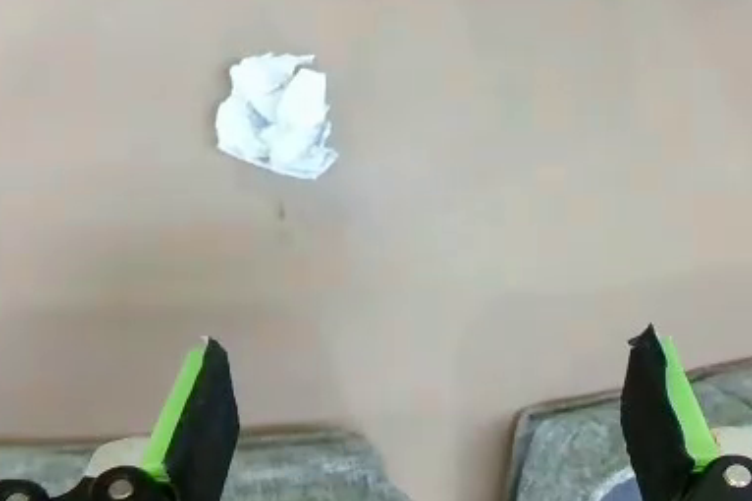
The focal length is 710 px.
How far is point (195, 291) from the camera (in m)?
0.334
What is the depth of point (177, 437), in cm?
11.2
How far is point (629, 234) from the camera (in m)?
0.397
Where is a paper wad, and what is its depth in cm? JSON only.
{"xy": [275, 116], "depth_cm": 31.6}
